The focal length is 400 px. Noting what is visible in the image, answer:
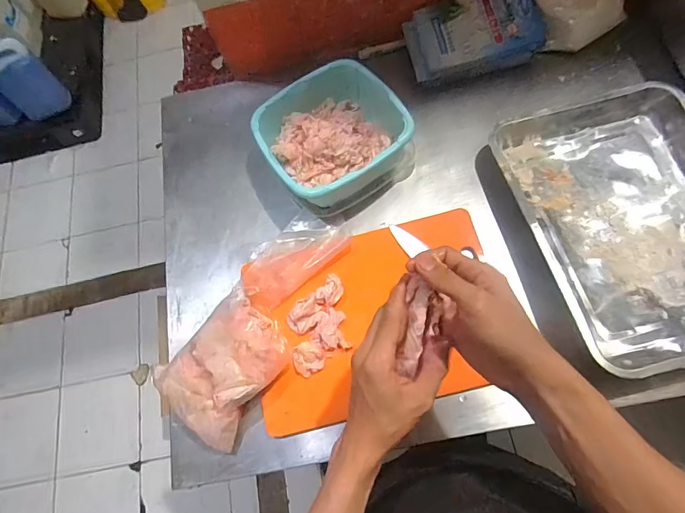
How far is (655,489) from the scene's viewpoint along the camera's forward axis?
0.958ft

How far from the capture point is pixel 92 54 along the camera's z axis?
6.728 ft

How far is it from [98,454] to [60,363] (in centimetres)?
38.9

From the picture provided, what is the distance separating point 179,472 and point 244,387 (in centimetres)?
16.7

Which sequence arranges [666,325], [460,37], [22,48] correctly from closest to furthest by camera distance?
1. [666,325]
2. [460,37]
3. [22,48]

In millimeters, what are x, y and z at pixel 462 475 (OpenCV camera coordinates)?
(133, 243, 449)

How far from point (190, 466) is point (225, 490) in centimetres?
92.1

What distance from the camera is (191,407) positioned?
0.517 m

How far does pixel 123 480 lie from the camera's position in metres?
1.357

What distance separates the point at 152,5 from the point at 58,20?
461 millimetres

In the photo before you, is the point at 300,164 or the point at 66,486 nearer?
the point at 300,164

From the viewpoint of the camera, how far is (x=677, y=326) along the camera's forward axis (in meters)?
0.522

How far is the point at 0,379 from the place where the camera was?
1523mm

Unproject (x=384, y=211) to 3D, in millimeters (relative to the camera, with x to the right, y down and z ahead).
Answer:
(65, -70, 632)

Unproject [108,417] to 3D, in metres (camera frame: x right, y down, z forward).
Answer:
(-0.824, 0.570, 1.421)

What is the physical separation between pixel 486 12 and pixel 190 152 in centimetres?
54.5

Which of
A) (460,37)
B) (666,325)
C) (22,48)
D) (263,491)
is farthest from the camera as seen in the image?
(22,48)

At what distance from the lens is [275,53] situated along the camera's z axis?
0.711 meters

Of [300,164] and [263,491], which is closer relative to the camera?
[300,164]

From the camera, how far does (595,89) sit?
25.40 inches

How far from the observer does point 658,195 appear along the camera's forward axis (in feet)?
1.959

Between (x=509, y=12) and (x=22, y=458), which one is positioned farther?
(x=22, y=458)

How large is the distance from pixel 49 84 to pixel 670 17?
2.039 m
